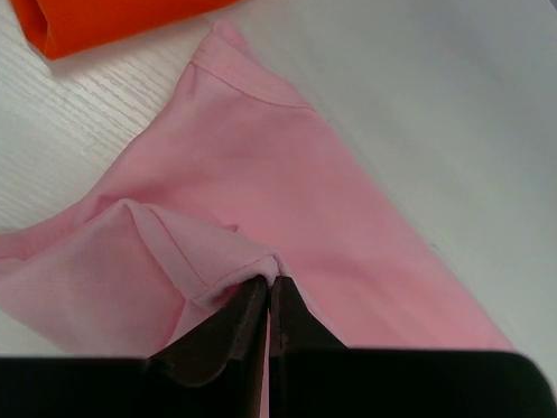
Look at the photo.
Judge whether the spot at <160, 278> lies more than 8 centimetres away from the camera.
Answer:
Yes.
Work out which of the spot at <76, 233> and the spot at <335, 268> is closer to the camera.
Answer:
The spot at <76, 233>.
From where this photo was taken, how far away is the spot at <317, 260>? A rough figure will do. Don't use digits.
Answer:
Twenty-three centimetres.
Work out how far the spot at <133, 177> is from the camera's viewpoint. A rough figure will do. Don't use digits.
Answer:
Twenty centimetres.
